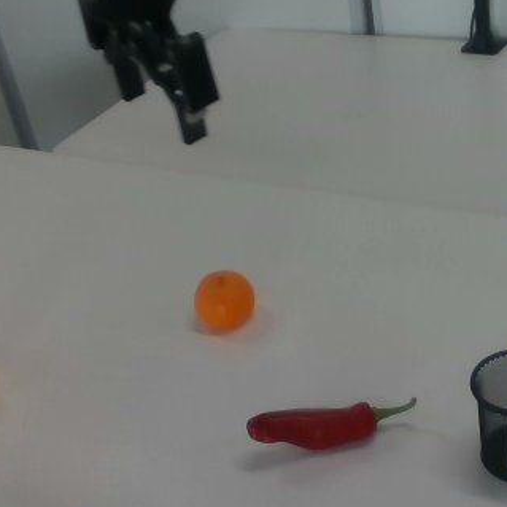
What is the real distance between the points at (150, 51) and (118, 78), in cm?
9.3
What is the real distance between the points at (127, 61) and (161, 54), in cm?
9.5
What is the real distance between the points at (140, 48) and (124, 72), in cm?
8.8
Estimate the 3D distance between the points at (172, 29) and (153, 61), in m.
0.033
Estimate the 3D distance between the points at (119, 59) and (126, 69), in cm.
1.1
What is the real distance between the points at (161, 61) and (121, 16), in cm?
5.3
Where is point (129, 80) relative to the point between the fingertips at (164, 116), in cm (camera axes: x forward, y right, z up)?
1.0, -3.3, 3.3
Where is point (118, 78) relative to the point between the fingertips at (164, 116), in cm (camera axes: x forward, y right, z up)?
0.2, -4.0, 3.3
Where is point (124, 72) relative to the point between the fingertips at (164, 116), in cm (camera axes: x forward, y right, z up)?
0.3, -3.5, 3.9
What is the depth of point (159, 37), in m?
0.738
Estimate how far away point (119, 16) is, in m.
0.720
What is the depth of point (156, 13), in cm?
72.8
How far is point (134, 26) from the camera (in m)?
0.750
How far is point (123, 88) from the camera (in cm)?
84.2
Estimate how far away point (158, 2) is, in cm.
72.4
